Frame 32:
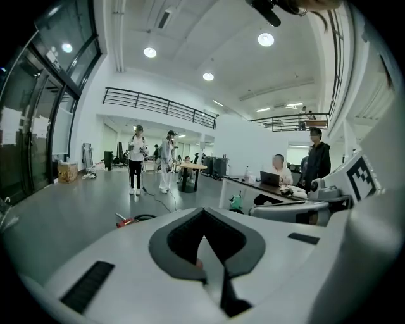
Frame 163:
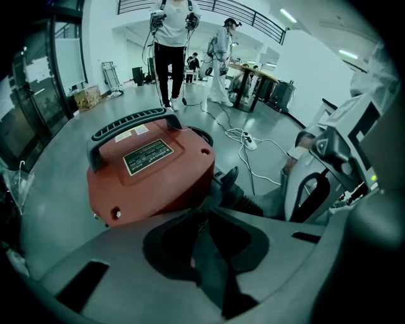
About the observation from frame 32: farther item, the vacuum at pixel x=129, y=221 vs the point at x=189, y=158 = the point at x=189, y=158
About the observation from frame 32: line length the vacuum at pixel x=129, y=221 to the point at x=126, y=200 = 1.4 m
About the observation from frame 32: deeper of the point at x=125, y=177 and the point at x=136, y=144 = the point at x=125, y=177
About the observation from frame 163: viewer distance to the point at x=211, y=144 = 0.8 m
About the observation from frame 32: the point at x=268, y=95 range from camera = 5.0 m
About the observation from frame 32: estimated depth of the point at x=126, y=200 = 1.6 m
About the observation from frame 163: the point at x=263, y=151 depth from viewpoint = 0.9 m
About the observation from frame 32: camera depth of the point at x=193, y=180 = 3.7 m
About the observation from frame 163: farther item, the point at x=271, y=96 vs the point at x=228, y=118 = the point at x=271, y=96
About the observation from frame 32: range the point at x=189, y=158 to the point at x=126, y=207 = 2.6 m
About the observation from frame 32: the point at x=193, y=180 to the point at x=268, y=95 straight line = 7.2 m
